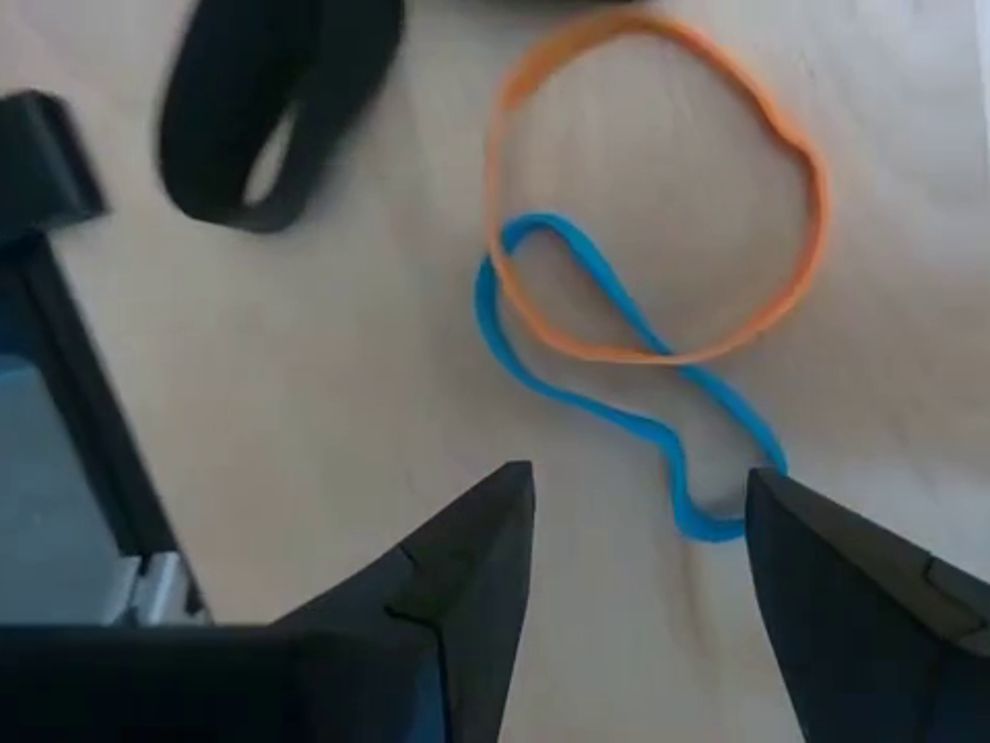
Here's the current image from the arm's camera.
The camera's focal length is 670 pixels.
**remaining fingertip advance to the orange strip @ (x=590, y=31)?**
0.029 m.

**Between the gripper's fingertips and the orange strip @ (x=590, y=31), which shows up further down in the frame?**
The gripper's fingertips.

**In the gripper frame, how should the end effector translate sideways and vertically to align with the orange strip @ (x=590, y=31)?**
Left: 0.010 m, then up: 0.070 m.

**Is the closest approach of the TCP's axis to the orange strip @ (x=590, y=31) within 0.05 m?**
No.

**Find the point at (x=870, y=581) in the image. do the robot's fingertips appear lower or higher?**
Higher.

